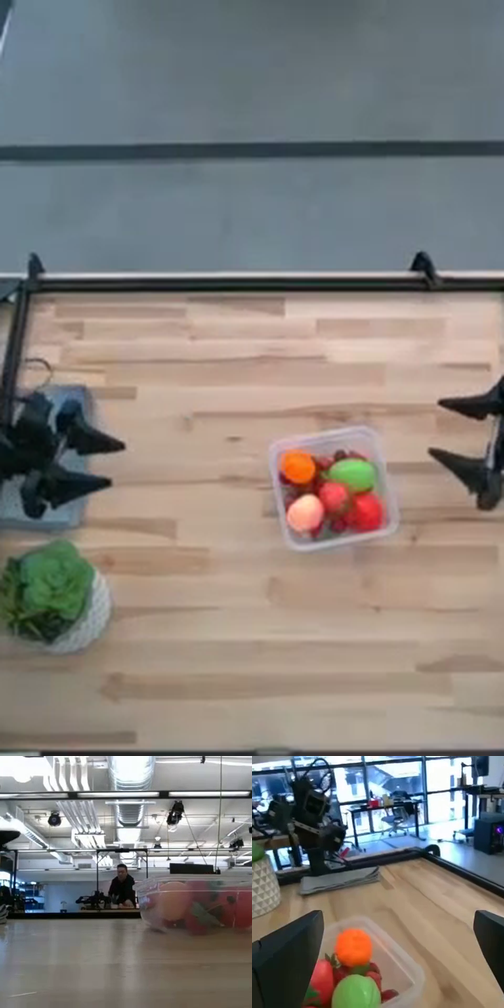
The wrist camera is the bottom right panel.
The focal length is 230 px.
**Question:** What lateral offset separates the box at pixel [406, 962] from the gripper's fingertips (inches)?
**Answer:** I'd say 0.9 inches right.

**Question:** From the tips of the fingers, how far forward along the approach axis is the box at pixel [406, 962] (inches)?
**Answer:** Estimated 7.1 inches.

